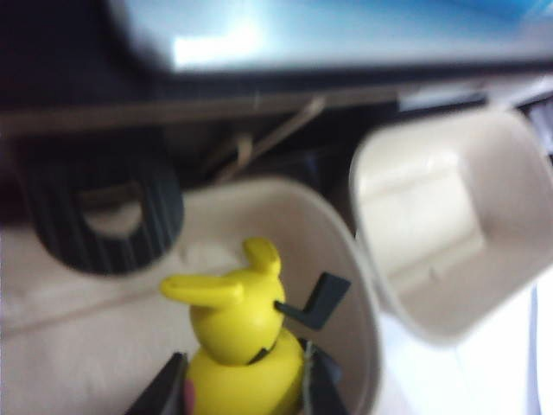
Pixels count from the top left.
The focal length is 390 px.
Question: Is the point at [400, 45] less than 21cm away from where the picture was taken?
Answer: Yes.

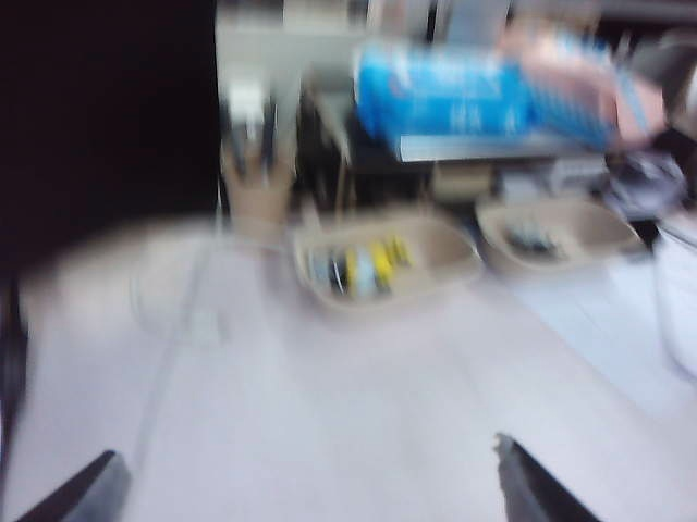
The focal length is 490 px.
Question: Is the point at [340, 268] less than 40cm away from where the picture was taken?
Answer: No.

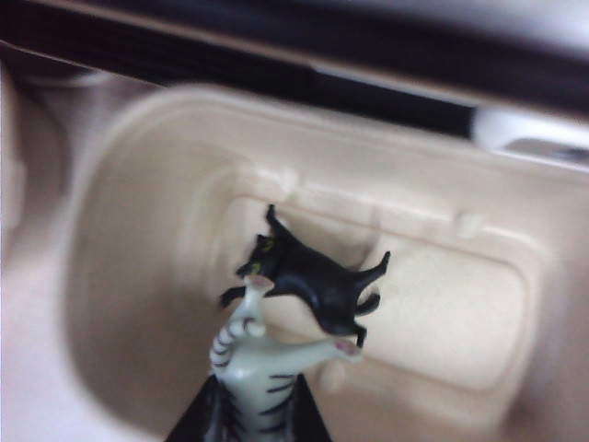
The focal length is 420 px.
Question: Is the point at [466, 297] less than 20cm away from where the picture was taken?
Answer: Yes.

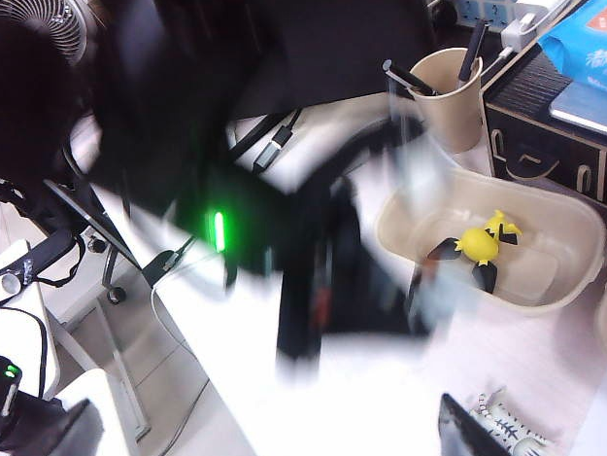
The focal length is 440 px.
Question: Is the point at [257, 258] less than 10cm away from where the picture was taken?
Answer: No.

